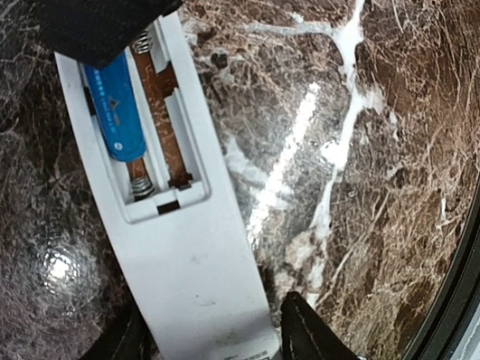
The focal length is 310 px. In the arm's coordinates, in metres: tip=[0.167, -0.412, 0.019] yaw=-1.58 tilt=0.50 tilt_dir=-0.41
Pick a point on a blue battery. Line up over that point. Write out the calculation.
Blue battery: pixel (109, 83)
Going straight down, the gripper lands at: (216, 308)
Offset right in the image ~ -0.029 m
Offset up in the image ~ 0.068 m
Image right, in the arm's axes = (cos(yaw), sin(yaw)) = (cos(-1.58), sin(-1.58)) = (-0.009, -1.000)
Image up, in the arm's axes = (-sin(yaw), cos(yaw)) = (1.000, -0.009)
Move = offset right * image right + offset up * image up = -0.029 * (-0.009, -1.000) + 0.068 * (1.000, -0.009) = (0.068, 0.028) m
Goal = tip + move = (0.167, -0.412) + (0.068, 0.028) = (0.235, -0.384) m
Distance to move = sqrt(0.068**2 + 0.028**2) = 0.074 m
Already lined up (within 0.02 m)? 0.074 >= 0.02, so no
